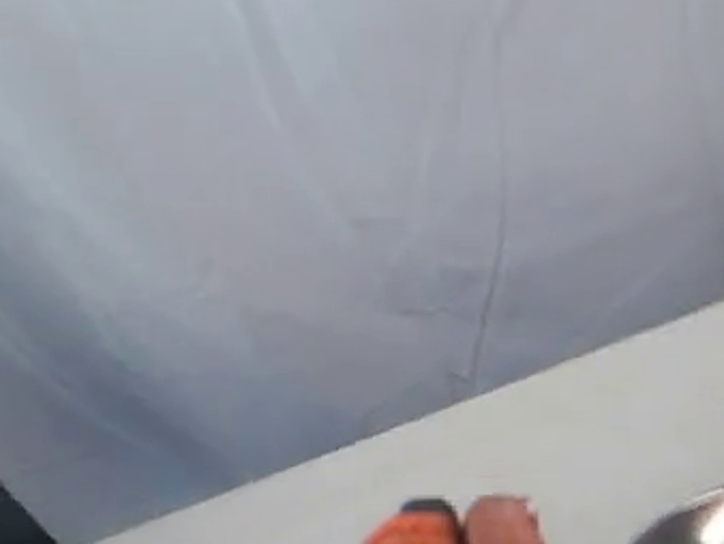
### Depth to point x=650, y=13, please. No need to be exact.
76 centimeters

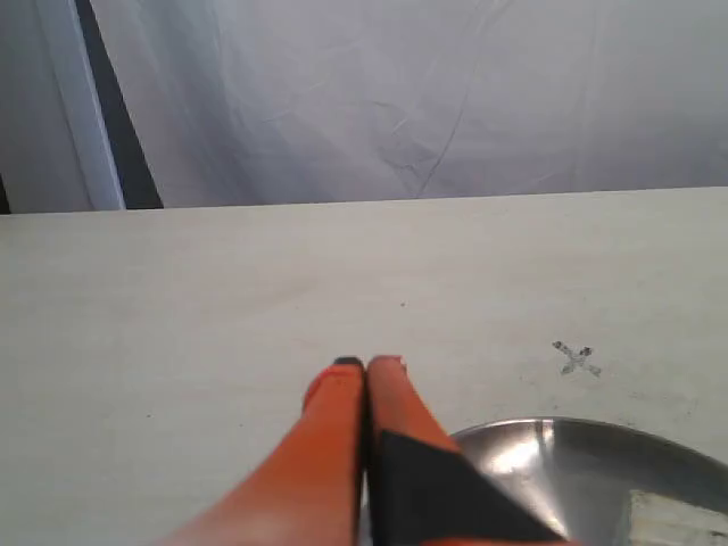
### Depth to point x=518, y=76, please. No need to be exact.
77 centimeters

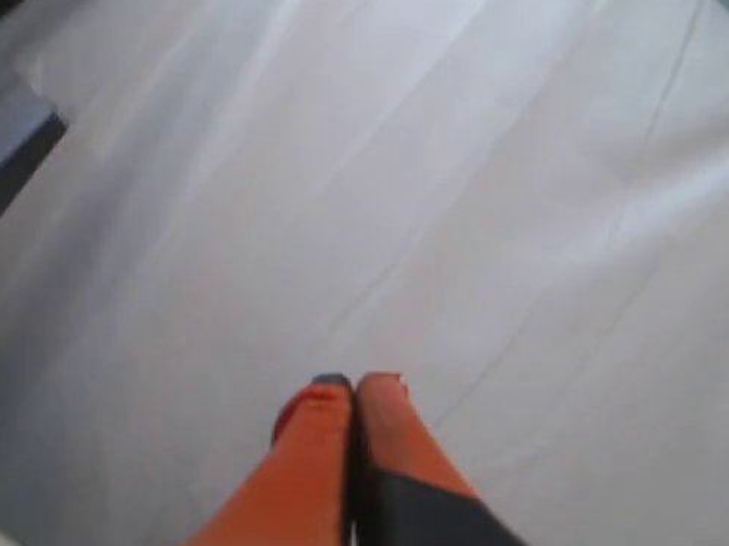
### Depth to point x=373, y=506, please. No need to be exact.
9 centimeters

